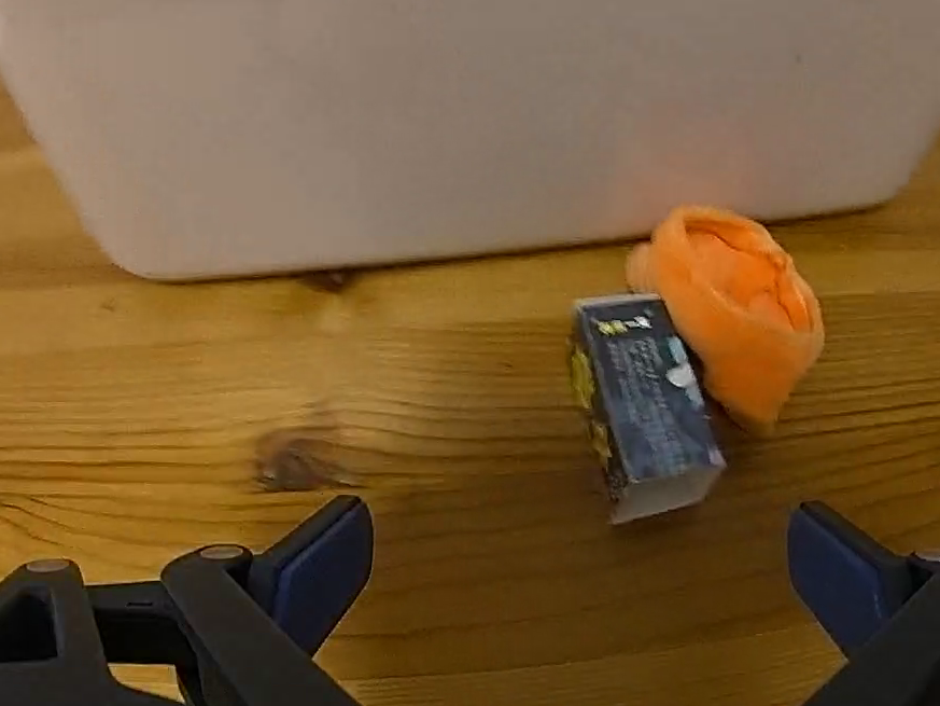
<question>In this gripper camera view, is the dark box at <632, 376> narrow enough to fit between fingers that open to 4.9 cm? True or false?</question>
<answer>true</answer>
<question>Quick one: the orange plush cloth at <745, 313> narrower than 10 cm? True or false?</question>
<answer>true</answer>
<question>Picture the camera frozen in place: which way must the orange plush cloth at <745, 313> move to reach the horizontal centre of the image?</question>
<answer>left</answer>
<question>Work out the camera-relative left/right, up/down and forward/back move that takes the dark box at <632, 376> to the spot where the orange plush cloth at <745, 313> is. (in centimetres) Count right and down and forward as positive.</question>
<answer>2.9, -1.5, 0.7</answer>
